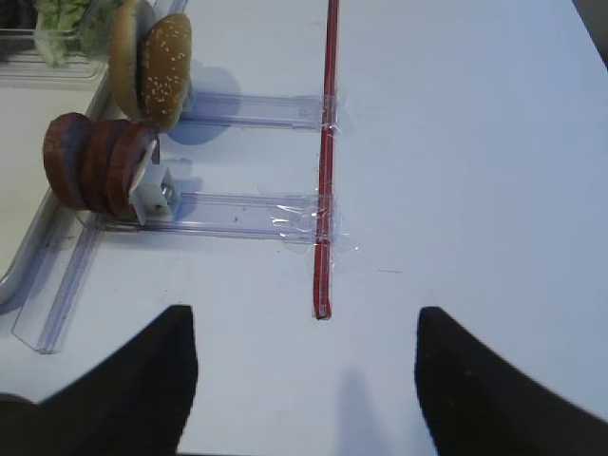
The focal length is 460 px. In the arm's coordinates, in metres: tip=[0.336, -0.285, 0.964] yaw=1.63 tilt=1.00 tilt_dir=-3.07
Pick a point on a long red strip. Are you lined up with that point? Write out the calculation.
Long red strip: at (328, 142)
Spot straight below the gripper: (311, 450)
Offset right in the image ≈ 0.016 m
Offset up in the image ≈ 0.233 m
Image right, in the arm's axes = (cos(yaw), sin(yaw)) = (cos(1.63), sin(1.63)) = (-0.059, 0.998)
Image up, in the arm's axes = (-sin(yaw), cos(yaw)) = (-0.998, -0.059)
Move = offset right · image right + offset up · image up = 0.016 · (-0.059, 0.998) + 0.233 · (-0.998, -0.059) = (-0.233, 0.002) m
Goal = tip + move = (0.336, -0.285) + (-0.233, 0.002) = (0.103, -0.283) m
Length of the move = √((-0.233)² + 0.002²) = 0.233 m
Lined up (within 0.02 m)? 0.233 ≥ 0.02, so no
